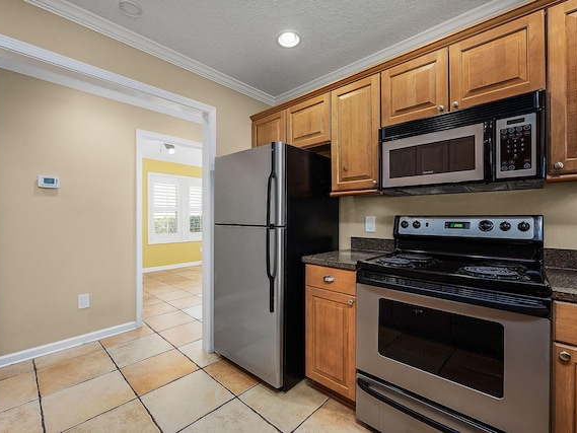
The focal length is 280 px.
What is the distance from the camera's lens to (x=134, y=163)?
3099mm

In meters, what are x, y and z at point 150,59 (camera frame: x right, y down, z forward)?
(-1.09, -1.24, 2.18)

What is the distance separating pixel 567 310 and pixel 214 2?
2403mm

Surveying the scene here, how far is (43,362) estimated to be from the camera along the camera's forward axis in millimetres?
2331

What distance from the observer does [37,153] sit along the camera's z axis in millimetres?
2443

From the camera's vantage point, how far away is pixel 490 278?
128 cm

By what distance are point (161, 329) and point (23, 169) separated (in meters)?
2.00

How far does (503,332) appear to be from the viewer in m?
1.25

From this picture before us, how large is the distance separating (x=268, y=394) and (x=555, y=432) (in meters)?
1.50

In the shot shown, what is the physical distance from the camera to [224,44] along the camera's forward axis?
2.16 m

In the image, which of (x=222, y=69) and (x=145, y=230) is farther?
(x=145, y=230)

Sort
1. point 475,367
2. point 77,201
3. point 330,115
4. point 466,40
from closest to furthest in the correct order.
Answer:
point 475,367, point 466,40, point 330,115, point 77,201

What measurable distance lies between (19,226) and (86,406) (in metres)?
1.64

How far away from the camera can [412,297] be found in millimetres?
1493

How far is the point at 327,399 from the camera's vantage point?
6.37 ft

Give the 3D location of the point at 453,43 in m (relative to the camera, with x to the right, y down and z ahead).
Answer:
(0.97, -1.02, 1.69)

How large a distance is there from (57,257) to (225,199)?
175 cm

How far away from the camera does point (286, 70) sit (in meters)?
2.58

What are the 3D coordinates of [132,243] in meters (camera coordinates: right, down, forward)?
(-1.76, 0.31, 3.09)

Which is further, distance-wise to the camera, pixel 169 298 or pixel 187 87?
pixel 169 298

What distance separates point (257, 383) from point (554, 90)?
2.51 m

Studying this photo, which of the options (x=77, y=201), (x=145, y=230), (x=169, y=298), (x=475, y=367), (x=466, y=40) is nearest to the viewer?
(x=475, y=367)

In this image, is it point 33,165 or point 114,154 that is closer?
point 33,165
